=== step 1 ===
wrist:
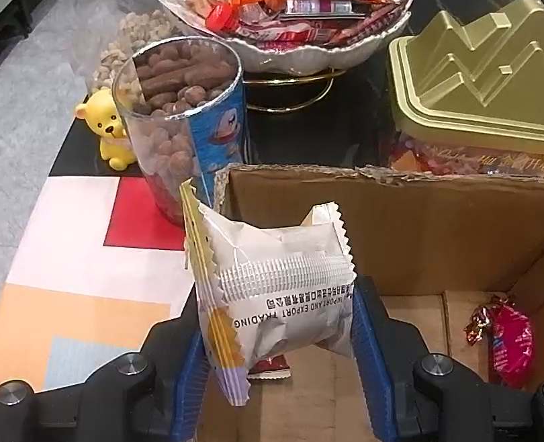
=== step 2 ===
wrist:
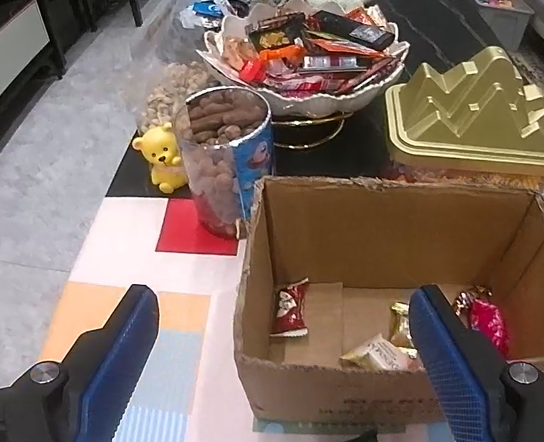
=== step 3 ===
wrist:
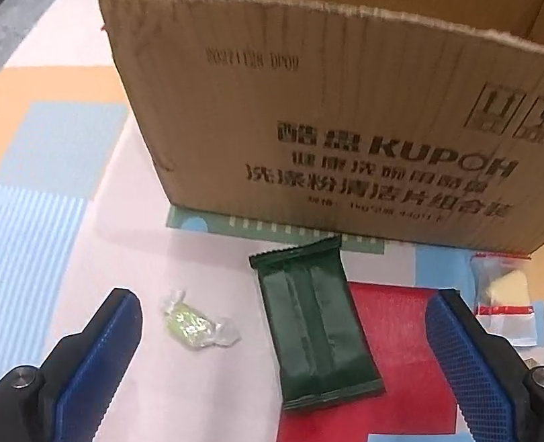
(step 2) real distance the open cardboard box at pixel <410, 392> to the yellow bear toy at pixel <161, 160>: 0.38 m
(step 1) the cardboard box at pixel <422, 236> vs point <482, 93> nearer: the cardboard box at pixel <422, 236>
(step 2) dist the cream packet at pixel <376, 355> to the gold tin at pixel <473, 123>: 0.25 m
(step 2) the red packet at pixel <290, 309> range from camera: 0.38 m
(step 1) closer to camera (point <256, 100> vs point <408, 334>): point <408, 334>
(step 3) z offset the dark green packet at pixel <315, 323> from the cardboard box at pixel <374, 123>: 0.07 m
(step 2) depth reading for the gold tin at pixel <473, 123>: 0.37 m
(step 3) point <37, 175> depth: 0.28 m
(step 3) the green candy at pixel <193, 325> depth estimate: 0.22 m
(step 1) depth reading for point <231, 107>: 0.28 m
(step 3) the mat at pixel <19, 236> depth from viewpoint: 0.25 m
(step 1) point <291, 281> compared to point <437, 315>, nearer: point <291, 281>
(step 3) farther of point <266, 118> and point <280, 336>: point <280, 336>
